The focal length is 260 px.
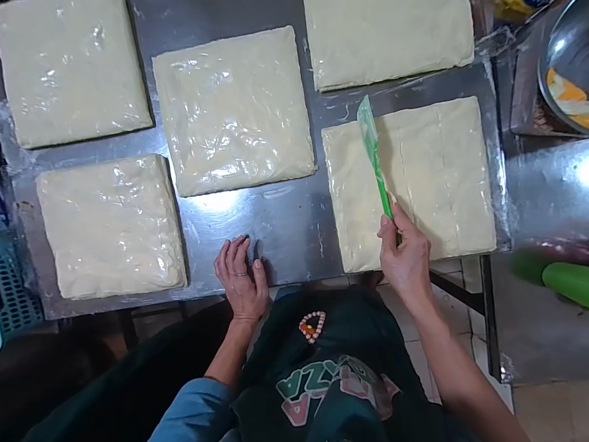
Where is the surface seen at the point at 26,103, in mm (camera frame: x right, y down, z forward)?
(-474, -206, 452)

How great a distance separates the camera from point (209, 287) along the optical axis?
49.1cm

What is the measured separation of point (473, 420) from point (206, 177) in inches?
19.46

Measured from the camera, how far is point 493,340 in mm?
546

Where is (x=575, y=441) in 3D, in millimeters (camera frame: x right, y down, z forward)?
(1362, 1069, 1241)

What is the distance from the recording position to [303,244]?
0.465 metres

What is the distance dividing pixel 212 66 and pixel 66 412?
2.158ft

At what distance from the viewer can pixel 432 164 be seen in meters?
0.422

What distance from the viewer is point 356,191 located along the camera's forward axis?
17.25 inches

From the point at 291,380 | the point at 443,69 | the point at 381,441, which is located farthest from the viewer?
the point at 443,69

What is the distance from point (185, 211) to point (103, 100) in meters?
0.238

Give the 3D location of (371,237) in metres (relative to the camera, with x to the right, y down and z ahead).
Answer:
(0.132, 0.028, 0.439)

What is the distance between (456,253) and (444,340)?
175mm

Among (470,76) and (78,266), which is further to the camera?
(78,266)

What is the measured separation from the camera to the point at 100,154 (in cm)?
47.8

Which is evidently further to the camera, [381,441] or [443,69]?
[443,69]

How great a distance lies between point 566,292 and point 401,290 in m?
0.389

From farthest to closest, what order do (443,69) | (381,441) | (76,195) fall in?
1. (76,195)
2. (443,69)
3. (381,441)

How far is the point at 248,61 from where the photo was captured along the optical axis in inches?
16.92

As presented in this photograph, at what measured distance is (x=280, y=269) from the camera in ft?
1.550

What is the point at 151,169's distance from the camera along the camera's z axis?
455 millimetres

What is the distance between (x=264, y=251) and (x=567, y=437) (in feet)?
6.116

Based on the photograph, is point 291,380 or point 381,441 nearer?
point 381,441
